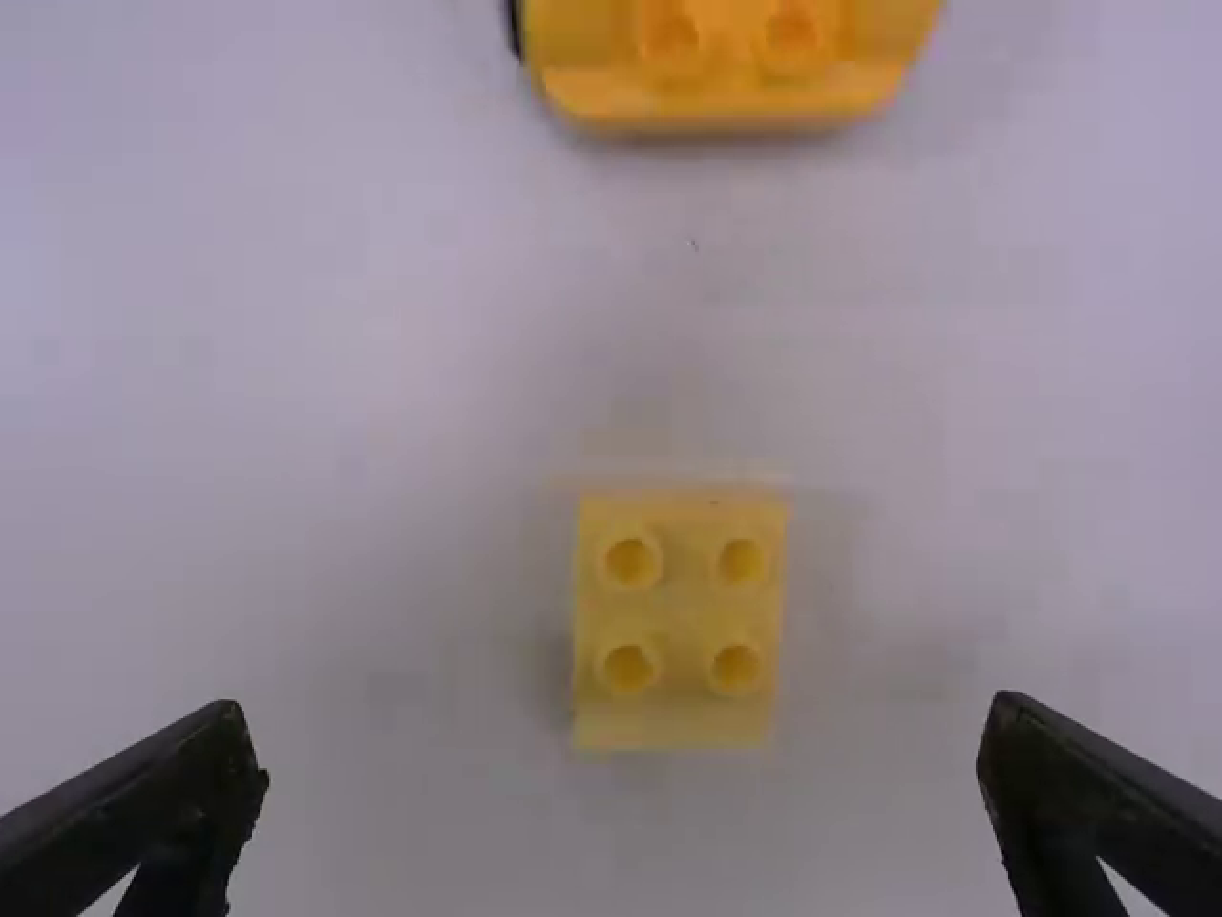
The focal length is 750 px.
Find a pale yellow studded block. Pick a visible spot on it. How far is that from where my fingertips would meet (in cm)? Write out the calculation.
Where the fingertips would meet: pixel (618, 742), depth ≈ 9.5 cm
Pale yellow studded block: pixel (676, 568), depth ≈ 11.5 cm
Forward = object depth - fingertip depth = 11.5 - 9.5 = 2.0 cm
Right of the fingertips ≈ 0.9 cm
Down from the fingertips ≈ -1.9 cm
Total distance = sqrt(forward^2 + right^2 + down^2) = sqrt(2.0^2 + 0.9^2 + (-1.9)^2) = 2.9 cm
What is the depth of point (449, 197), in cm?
12.4
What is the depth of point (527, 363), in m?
0.129
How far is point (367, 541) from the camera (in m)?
0.132
